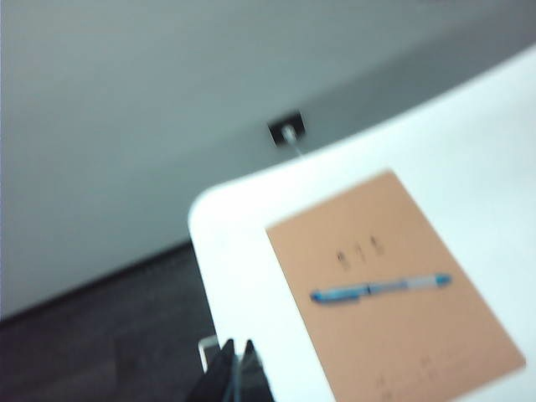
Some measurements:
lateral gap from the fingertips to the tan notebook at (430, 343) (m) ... right by 0.164
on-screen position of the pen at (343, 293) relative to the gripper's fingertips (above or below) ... above
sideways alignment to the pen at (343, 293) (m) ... right by 0.084
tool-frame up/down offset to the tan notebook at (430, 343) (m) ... down by 0.232
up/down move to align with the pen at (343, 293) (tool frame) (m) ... down by 0.219
